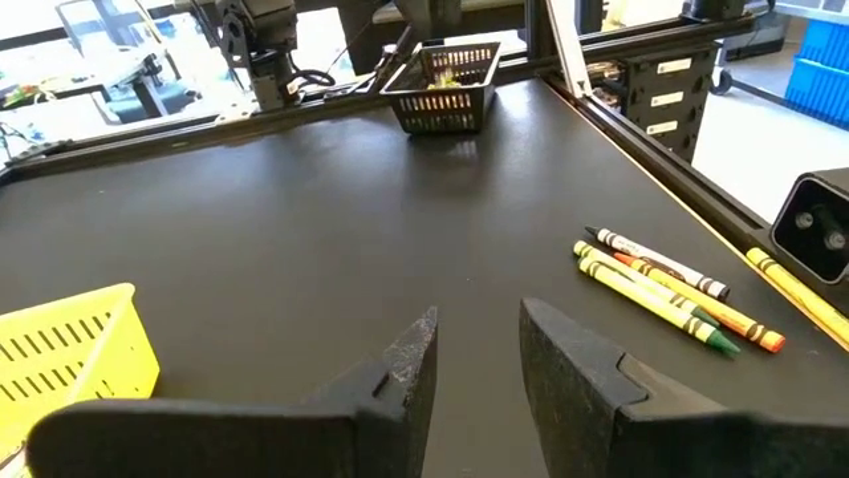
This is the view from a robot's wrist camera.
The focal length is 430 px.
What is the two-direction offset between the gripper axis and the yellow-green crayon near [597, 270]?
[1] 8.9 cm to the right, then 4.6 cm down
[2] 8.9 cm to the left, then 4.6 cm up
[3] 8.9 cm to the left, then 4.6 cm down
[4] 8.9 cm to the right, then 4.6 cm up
[1] 8.9 cm to the right, then 4.6 cm down
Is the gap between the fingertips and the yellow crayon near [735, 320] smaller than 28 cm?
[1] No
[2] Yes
[2] Yes
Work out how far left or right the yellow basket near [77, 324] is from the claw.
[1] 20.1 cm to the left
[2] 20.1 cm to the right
[1] 20.1 cm to the left
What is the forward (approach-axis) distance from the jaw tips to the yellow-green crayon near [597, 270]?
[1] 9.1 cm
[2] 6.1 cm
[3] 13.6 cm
[3] 13.6 cm
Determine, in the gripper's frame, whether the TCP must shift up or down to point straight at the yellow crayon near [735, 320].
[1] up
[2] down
[2] down
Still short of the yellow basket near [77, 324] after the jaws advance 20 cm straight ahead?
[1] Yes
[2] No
[2] No
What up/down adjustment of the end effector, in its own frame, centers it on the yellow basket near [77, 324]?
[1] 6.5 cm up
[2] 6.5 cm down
[2] 6.5 cm down
